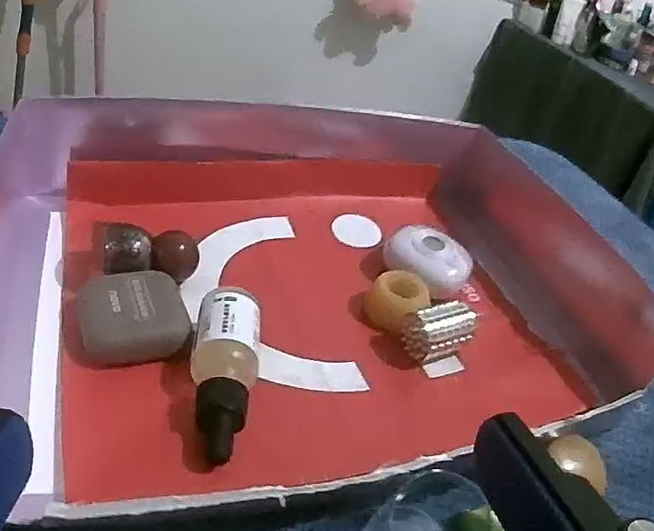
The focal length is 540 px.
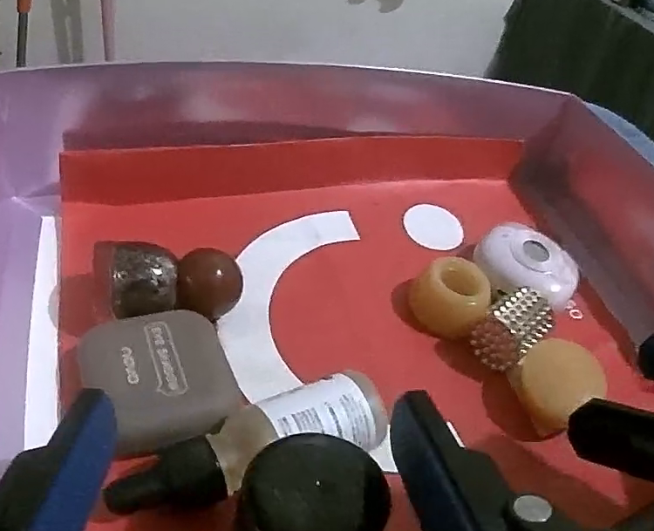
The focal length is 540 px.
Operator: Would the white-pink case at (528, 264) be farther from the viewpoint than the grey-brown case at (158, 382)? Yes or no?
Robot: yes
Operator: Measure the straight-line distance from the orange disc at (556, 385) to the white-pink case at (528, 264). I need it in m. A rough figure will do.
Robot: 0.06
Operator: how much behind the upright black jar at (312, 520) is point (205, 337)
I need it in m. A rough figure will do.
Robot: 0.07
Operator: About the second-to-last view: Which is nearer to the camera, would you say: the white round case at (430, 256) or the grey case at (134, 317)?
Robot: grey case
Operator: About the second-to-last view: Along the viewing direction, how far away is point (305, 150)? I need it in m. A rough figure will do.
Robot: 0.34
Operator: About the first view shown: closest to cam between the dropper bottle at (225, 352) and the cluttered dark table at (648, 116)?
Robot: dropper bottle
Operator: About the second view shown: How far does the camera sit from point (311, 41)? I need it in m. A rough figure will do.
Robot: 1.30
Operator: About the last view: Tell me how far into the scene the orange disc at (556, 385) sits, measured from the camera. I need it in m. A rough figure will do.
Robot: 0.19
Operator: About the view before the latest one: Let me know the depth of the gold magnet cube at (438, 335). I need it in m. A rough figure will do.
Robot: 0.26
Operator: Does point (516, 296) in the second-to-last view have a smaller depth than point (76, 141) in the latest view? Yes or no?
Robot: no
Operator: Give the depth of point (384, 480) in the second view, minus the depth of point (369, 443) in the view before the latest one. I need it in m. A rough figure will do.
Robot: -0.10
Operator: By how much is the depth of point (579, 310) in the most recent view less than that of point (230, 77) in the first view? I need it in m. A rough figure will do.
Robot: 1.09
